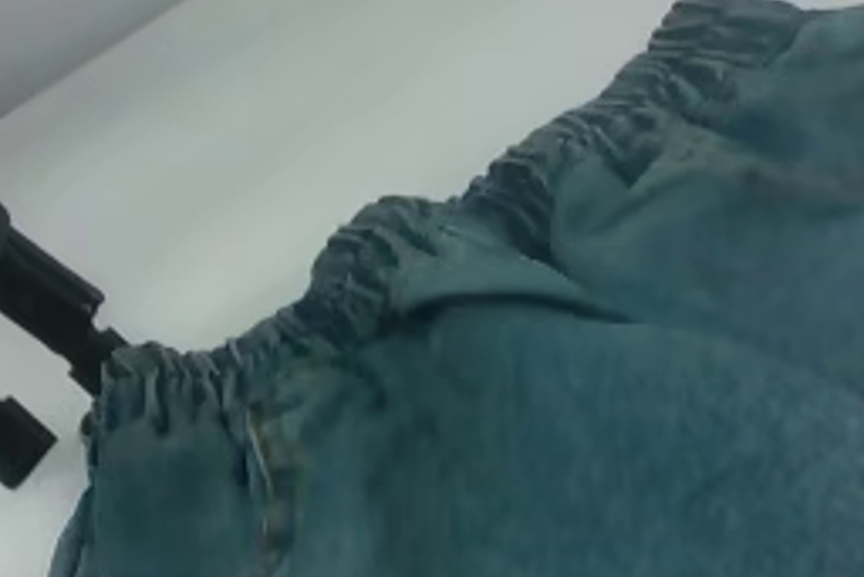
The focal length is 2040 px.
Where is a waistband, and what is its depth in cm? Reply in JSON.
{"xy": [487, 224], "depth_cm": 59.3}
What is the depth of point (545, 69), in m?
0.670
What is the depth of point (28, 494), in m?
0.613
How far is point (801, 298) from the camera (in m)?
0.502
